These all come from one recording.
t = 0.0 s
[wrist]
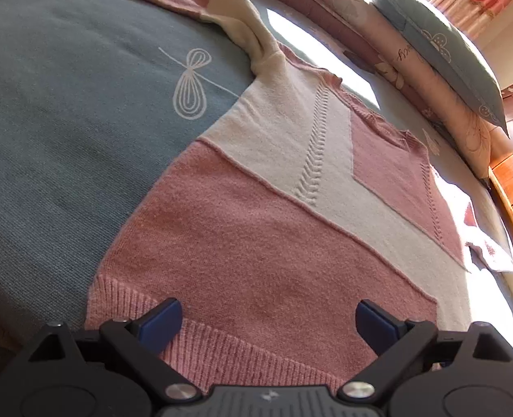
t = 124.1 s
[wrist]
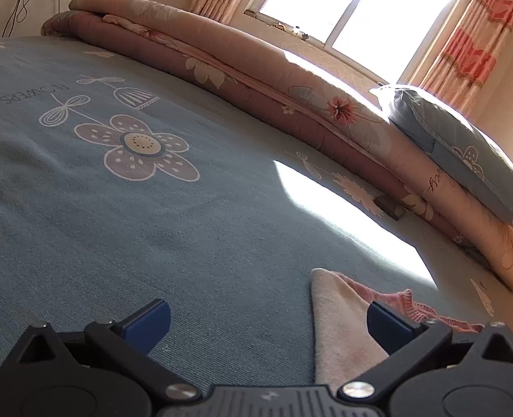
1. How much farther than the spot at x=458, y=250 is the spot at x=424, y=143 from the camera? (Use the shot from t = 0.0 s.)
27.7 cm.
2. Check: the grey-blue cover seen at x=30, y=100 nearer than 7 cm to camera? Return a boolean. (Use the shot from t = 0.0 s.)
False
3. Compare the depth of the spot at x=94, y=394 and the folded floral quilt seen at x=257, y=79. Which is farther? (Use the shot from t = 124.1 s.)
The folded floral quilt seen at x=257, y=79.
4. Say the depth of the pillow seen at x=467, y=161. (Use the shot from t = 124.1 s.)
71.1 cm.
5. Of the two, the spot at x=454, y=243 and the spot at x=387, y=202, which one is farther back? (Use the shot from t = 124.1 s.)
The spot at x=454, y=243.
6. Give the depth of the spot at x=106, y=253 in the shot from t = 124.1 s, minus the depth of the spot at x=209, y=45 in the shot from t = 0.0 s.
-14.2 cm.
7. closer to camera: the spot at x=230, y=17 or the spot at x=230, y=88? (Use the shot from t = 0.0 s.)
The spot at x=230, y=88.
